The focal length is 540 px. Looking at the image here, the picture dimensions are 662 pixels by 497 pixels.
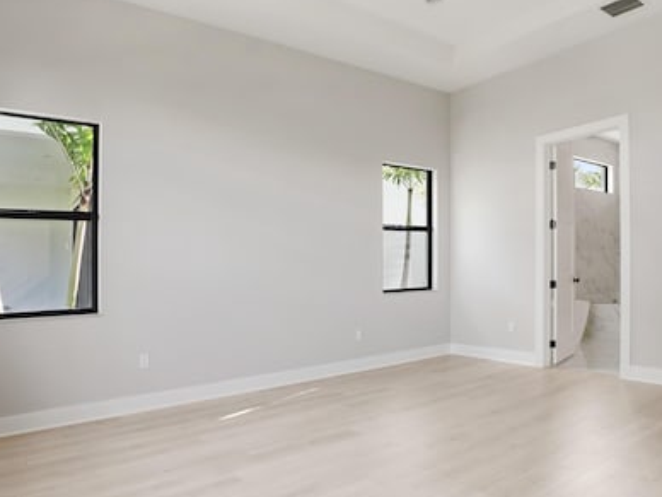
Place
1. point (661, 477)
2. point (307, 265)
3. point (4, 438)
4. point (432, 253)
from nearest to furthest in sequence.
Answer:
1. point (661, 477)
2. point (4, 438)
3. point (307, 265)
4. point (432, 253)

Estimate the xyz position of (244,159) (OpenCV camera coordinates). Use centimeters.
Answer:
(-74, -77, 487)

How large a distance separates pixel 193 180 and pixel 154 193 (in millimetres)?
343

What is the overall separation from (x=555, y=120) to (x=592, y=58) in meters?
0.66

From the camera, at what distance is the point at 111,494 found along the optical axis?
2718 millimetres

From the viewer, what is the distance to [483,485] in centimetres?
259

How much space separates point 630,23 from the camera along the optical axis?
4750mm

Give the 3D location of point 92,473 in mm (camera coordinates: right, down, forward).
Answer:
(-1274, 1221, 3009)

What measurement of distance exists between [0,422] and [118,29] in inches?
114

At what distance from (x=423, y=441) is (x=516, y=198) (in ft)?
11.2

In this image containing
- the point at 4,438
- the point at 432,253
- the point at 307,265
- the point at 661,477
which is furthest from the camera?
the point at 432,253

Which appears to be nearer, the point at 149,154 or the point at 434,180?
the point at 149,154

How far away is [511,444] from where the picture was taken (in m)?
3.18

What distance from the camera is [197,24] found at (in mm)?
4670

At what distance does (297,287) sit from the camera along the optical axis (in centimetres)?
519

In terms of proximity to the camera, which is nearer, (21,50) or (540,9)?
(21,50)

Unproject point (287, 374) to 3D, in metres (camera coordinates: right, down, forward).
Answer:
(-0.39, 1.18, 5.05)

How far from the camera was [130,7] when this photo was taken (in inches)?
172

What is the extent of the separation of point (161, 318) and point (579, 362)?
14.0 feet

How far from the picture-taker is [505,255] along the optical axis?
5.91 m

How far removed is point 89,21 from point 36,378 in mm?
2571

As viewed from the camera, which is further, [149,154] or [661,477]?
[149,154]

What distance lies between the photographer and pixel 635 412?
3.72m
